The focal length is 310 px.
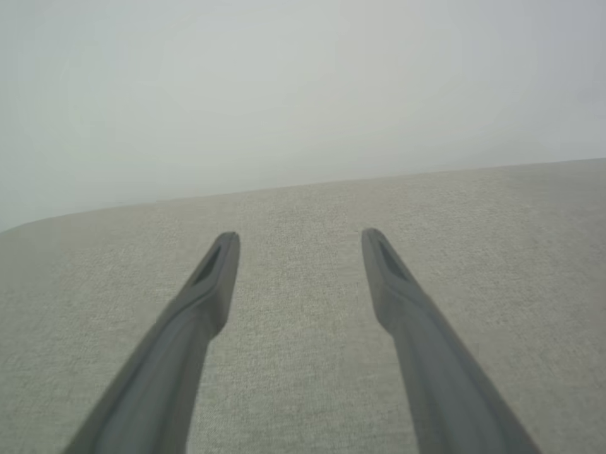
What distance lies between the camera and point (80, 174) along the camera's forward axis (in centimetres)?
57.3

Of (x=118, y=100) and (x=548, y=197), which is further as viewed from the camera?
(x=118, y=100)

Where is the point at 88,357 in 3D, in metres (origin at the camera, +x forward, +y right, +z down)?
(0.213, -0.145, 0.088)

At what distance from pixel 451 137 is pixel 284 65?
13.35 inches

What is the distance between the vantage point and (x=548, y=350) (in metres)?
0.184

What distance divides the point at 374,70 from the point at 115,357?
52.2cm

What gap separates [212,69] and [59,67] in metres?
0.238

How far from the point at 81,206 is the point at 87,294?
1.411ft

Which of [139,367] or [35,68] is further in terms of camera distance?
[35,68]

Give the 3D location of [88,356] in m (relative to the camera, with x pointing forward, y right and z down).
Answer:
(0.213, -0.145, 0.088)

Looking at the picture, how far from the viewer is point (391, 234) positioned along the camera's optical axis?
297 millimetres

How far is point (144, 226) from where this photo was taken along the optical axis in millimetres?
361

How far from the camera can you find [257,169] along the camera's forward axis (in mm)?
588

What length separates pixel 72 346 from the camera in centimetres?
22.1

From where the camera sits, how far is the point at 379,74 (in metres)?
0.512

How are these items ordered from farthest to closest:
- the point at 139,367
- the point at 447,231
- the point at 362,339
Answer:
the point at 447,231
the point at 362,339
the point at 139,367

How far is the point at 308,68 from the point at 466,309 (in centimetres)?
44.2

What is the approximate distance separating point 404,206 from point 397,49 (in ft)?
1.029

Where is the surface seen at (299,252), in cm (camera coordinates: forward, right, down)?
(28.5, -0.3, 2.3)

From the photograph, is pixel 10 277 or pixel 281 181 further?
pixel 281 181

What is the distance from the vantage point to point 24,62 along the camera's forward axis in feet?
1.544

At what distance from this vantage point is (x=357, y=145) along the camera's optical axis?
0.575 m

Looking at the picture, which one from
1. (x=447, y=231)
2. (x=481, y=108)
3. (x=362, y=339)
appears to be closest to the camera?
(x=362, y=339)
